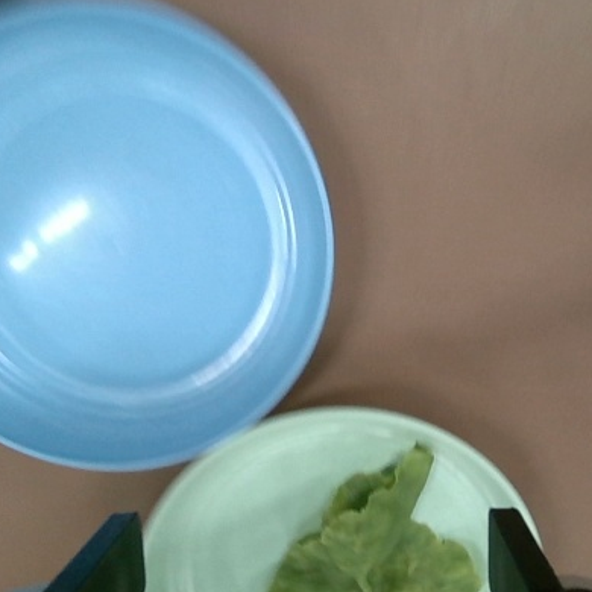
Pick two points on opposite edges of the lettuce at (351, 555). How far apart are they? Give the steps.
Real span ≈ 8.2 cm
Edge pixels: (286, 555), (469, 555)
Span in the image = 469 − 286 = 183 px
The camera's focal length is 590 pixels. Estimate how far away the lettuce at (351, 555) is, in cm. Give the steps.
Depth = focal length × real span ÷ span in the image = 590 × 8.2 ÷ 183 = 26.4 cm
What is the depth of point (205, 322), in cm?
24.8
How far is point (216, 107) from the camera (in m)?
0.229
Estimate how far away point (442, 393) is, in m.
0.271
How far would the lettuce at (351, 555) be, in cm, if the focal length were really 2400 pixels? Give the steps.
Depth = focal length × real span ÷ span in the image = 2400 × 8.2 ÷ 183 = 107.5 cm
